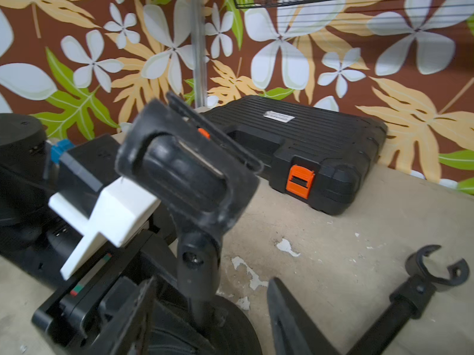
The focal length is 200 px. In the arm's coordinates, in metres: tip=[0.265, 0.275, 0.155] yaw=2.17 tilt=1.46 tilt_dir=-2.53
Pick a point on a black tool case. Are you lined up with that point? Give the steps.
Black tool case: at (317, 149)
Where the gripper would land if lowered vertically: (209, 291)
Gap right in the image ≈ 0.177 m
Gap up in the image ≈ 0.254 m
Image right, in the arm's axes = (cos(yaw), sin(yaw)) = (cos(2.17), sin(2.17)) = (-0.564, 0.826)
Image up, in the arm's axes = (-sin(yaw), cos(yaw)) = (-0.826, -0.564)
Move = gap right × image right + gap up × image up = 0.177 × (-0.564, 0.826) + 0.254 × (-0.826, -0.564) = (-0.310, 0.003) m
Goal = tip + move = (0.265, 0.275) + (-0.310, 0.003) = (-0.045, 0.278) m
Distance to move = √((-0.310)² + 0.003²) = 0.310 m
Lined up (within 0.02 m)? 0.310 ≥ 0.02, so no
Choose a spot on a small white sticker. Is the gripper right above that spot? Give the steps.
Small white sticker: at (273, 115)
Where the gripper would land if lowered vertically: (209, 291)
Gap right in the image ≈ 0.147 m
Gap up in the image ≈ 0.421 m
Image right, in the arm's axes = (cos(yaw), sin(yaw)) = (cos(2.17), sin(2.17)) = (-0.564, 0.826)
Image up, in the arm's axes = (-sin(yaw), cos(yaw)) = (-0.826, -0.564)
Move = gap right × image right + gap up × image up = 0.147 × (-0.564, 0.826) + 0.421 × (-0.826, -0.564) = (-0.431, -0.116) m
Goal = tip + move = (0.265, 0.275) + (-0.431, -0.116) = (-0.166, 0.159) m
Distance to move = √((-0.431)² + (-0.116)²) = 0.446 m
Lined up (within 0.02 m)? 0.446 ≥ 0.02, so no
